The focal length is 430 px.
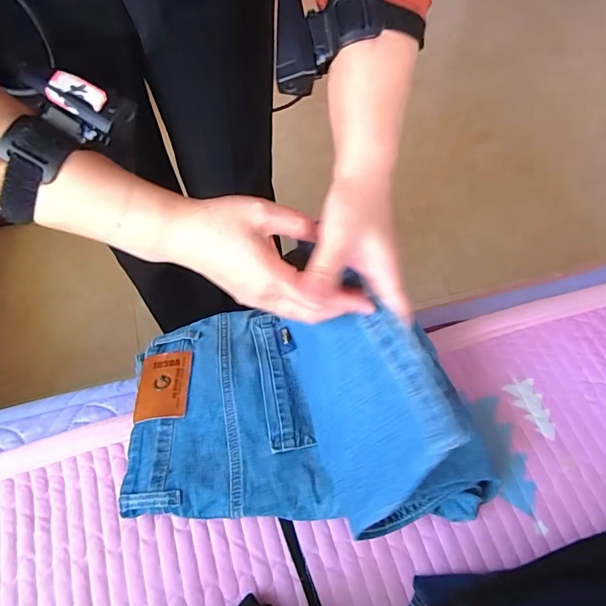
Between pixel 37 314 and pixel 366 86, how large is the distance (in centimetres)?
107.3

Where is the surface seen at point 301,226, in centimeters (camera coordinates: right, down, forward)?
(-0.1, -5.5, 31.1)

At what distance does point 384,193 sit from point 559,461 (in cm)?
31.2

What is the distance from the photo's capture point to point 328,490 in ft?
1.237

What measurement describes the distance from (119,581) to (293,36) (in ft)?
1.524

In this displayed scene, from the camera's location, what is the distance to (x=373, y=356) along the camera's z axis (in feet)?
1.062

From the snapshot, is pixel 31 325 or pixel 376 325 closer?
pixel 376 325

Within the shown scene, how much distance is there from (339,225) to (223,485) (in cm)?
24.5

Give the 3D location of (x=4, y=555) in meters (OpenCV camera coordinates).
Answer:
(-0.262, 0.222, 0.371)

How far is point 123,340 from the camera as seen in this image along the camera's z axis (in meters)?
1.041

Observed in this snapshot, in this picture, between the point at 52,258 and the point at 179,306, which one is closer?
the point at 179,306

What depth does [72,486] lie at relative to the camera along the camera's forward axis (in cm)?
39.7

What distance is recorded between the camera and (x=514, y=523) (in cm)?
37.9

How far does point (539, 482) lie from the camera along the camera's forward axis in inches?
15.50

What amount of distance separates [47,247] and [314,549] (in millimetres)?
1120

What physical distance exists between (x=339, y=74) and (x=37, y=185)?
0.737 ft

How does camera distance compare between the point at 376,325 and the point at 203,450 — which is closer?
the point at 376,325

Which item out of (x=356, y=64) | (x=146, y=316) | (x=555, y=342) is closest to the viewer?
(x=356, y=64)

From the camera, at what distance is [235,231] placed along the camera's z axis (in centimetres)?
29.2

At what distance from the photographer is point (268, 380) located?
429 millimetres

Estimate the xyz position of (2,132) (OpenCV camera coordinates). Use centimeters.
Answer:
(-18.5, -10.5, 27.3)

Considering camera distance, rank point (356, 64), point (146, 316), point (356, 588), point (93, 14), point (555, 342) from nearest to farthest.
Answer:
1. point (356, 64)
2. point (356, 588)
3. point (93, 14)
4. point (555, 342)
5. point (146, 316)

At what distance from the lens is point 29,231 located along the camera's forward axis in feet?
3.901
